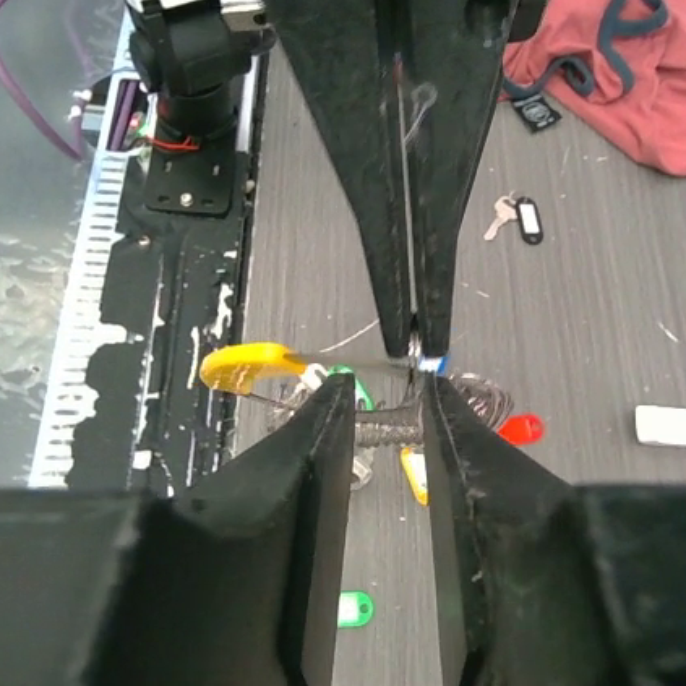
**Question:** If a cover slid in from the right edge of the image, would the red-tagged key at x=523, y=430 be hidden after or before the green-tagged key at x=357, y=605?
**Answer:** Before.

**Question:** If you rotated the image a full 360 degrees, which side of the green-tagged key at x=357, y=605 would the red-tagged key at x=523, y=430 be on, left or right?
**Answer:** Right.

